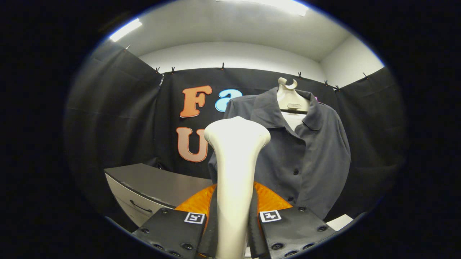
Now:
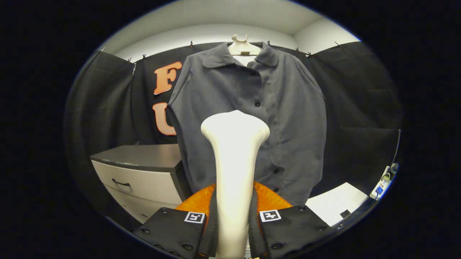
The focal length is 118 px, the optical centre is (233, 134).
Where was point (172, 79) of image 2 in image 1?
[200, 104]
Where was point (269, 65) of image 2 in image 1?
[315, 129]
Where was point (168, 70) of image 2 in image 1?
[197, 93]
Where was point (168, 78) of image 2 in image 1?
[196, 102]
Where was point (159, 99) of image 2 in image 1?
[184, 123]
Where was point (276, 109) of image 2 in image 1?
[310, 177]
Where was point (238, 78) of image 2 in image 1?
[284, 145]
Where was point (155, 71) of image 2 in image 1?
[184, 90]
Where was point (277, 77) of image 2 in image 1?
[318, 142]
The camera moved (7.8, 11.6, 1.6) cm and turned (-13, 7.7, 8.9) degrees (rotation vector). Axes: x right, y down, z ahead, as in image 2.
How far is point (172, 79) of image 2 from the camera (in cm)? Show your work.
In image 1: (200, 104)
Lens distortion: too large to triangulate
Estimated depth ≈ 86.9 cm
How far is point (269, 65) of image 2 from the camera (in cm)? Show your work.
In image 1: (315, 129)
Lens distortion: too large to triangulate
Estimated depth ≈ 27.7 cm
